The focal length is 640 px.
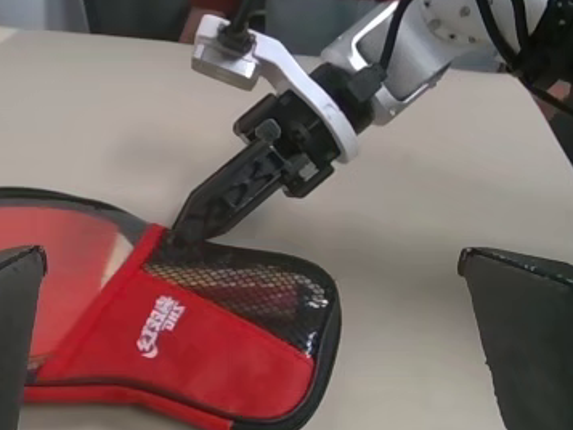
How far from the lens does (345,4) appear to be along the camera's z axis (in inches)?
32.05

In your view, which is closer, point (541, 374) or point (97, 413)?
point (541, 374)

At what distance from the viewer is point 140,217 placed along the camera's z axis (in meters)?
0.442

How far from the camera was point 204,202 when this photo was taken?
384mm

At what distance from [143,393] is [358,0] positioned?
0.647 metres

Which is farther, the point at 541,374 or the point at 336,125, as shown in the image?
the point at 336,125

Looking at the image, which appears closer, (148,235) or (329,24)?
(148,235)

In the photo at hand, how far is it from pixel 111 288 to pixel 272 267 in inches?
3.69

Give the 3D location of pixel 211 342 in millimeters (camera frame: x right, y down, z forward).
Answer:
(-39, 65, 321)

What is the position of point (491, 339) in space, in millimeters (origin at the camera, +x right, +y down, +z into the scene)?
(30, 19, 99)

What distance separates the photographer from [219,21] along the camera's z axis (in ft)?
1.193

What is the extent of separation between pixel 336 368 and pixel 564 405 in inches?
10.51

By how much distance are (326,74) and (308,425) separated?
20.2cm

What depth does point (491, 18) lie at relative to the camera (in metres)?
0.353

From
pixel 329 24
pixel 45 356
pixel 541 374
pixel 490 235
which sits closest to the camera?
pixel 541 374

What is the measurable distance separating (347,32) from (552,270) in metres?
0.332

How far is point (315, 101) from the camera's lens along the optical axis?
0.365 m

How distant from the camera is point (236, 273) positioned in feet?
1.198

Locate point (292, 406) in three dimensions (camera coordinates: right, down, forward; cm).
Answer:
(0.2, 9.0, 29.8)

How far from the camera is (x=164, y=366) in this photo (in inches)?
11.97

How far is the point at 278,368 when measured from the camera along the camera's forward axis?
0.313 meters

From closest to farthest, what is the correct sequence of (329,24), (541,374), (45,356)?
1. (541,374)
2. (45,356)
3. (329,24)

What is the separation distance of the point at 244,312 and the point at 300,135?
109 mm
